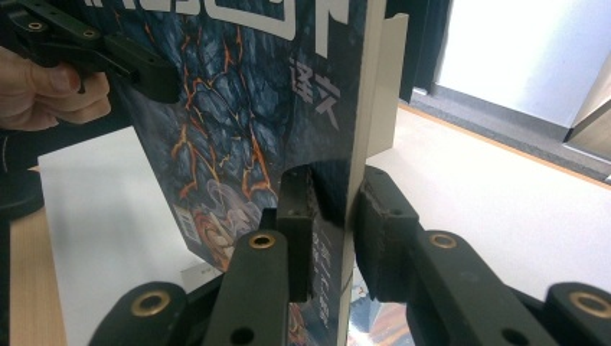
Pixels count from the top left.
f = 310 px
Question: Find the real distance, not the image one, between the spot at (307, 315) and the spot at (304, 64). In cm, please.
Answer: Straight line: 11.8 centimeters.

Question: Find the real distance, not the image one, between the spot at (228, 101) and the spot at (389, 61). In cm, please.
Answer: Straight line: 26.5 centimeters.

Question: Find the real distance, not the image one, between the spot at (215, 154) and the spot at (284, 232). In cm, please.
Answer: Straight line: 11.0 centimeters.

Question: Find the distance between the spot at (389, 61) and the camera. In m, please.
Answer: I'd estimate 0.346 meters.

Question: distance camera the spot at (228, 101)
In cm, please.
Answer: It's roughly 13.2 centimeters from the lens.

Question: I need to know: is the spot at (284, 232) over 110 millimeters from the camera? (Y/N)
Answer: N

